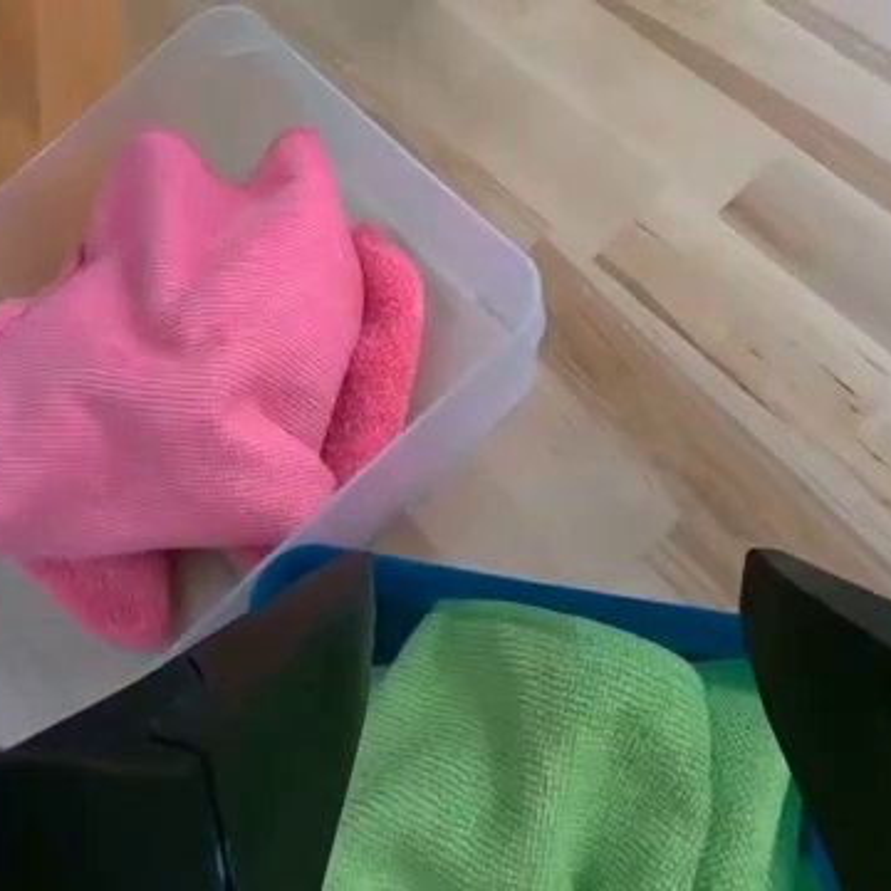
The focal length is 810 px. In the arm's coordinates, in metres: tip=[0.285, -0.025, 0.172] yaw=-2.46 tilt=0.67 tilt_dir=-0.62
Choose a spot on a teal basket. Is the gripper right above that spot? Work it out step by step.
Teal basket: pixel (503, 595)
Spot straight below the gripper: (614, 628)
Gap right in the picture ~ -0.032 m
Gap up in the picture ~ 0.011 m
Picture right, in the arm's axes = (cos(yaw), sin(yaw)) = (cos(-2.46), sin(-2.46)) = (-0.777, -0.630)
Picture up, in the arm's axes = (-sin(yaw), cos(yaw)) = (0.630, -0.777)
Move = gap right * picture right + gap up * picture up = -0.032 * (-0.777, -0.630) + 0.011 * (0.630, -0.777) = (0.032, 0.012) m
Goal = tip + move = (0.285, -0.025) + (0.032, 0.012) = (0.317, -0.013) m
Distance to move = sqrt(0.032**2 + 0.012**2) = 0.034 m
Lined up (within 0.02 m)? 0.034 >= 0.02, so no
